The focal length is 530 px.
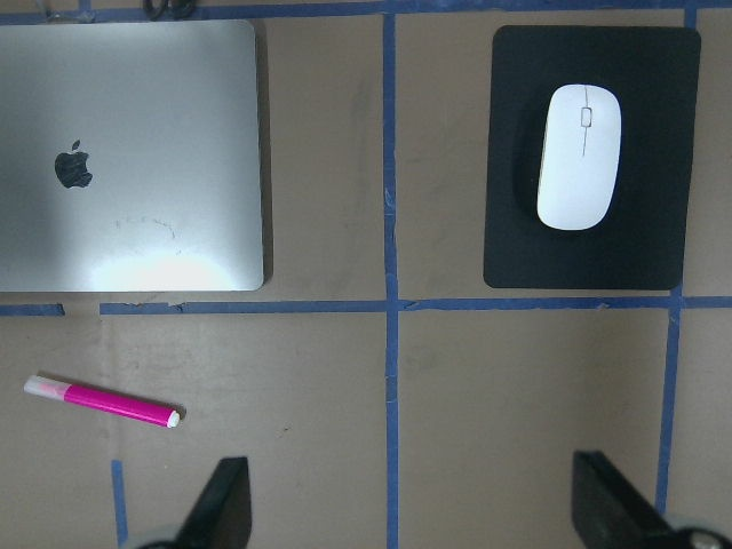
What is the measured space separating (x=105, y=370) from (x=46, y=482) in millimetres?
123

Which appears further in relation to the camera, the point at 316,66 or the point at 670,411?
the point at 670,411

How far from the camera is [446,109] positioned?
16.81 inches

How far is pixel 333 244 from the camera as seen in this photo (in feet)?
1.455

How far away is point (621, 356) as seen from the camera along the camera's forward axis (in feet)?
1.484

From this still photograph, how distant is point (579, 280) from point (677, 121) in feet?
0.485

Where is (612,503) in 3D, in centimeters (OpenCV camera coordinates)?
(5.5, 5.2, 12.0)

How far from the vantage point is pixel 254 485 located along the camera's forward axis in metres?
0.475

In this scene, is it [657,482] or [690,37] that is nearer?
[690,37]

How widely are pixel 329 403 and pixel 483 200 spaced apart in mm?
216

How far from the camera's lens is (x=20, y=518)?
484mm

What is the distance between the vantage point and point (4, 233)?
0.440 metres

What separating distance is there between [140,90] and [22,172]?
11.9 centimetres

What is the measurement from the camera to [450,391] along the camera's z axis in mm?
459

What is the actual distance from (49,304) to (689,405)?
557 mm

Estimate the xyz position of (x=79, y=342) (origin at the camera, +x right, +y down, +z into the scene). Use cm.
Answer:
(-25.0, 5.9, 46.0)

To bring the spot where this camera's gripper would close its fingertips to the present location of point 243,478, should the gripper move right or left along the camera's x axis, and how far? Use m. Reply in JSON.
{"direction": "left", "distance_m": 0.044}

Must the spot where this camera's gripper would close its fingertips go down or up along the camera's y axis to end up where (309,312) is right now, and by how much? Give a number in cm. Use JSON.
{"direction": "up", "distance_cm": 2.5}

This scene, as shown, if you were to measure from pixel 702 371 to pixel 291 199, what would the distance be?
1.242ft

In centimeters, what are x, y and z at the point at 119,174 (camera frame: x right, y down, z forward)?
(-20.2, -8.1, 43.2)

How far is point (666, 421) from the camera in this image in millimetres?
460

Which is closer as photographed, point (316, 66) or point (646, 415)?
point (316, 66)

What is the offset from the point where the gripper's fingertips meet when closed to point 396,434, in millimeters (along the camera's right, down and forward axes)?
(13, 82, 305)

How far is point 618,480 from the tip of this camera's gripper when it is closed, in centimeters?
5.9

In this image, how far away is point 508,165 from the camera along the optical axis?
43.2 cm
